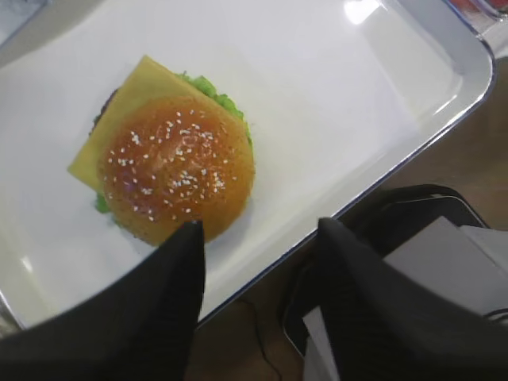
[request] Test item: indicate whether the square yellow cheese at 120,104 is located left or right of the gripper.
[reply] left
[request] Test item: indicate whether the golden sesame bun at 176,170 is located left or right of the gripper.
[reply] left
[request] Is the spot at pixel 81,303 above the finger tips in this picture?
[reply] no
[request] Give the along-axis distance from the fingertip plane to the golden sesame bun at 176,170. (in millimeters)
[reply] 98
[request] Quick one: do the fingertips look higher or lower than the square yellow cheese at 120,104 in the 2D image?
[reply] lower
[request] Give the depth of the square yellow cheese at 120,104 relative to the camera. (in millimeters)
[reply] 246
